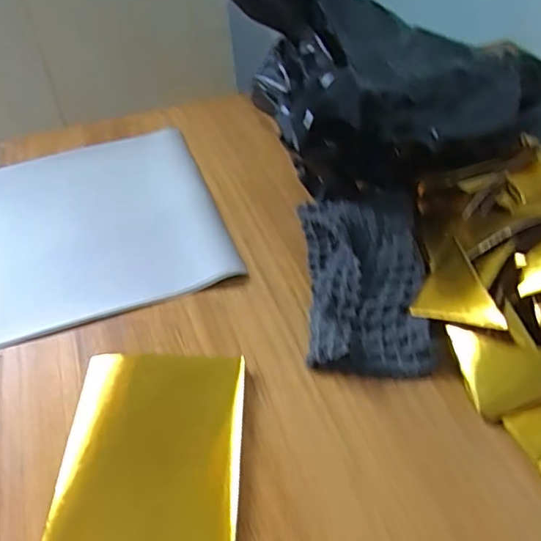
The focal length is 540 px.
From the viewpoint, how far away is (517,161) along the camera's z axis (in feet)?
1.423

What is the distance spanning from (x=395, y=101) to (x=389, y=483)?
0.303 m

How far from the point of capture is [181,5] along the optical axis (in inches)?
39.87

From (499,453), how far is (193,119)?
1.479 ft

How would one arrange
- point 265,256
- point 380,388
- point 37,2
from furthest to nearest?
point 37,2 → point 265,256 → point 380,388

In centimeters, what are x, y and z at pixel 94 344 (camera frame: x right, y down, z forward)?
(-13.1, 5.5, 40.2)

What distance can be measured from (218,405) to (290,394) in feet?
0.163

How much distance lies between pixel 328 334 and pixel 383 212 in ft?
0.487

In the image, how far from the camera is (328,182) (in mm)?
507

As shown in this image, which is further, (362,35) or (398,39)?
(398,39)

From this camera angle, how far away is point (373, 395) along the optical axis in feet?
1.197

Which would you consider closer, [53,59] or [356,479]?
[356,479]

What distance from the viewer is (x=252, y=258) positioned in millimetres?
460

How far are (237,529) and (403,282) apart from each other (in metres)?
0.210

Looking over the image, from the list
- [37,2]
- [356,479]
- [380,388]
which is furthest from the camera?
[37,2]

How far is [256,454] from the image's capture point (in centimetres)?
33.4

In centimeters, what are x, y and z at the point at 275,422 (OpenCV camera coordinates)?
(0.3, 9.8, 34.9)

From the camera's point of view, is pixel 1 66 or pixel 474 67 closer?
pixel 474 67

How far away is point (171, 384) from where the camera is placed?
0.356 metres

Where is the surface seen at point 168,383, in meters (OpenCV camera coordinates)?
(-0.067, 0.075, 0.357)

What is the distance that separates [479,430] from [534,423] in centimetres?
3.2

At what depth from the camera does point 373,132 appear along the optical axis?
0.462 meters

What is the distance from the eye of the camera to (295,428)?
13.71 inches
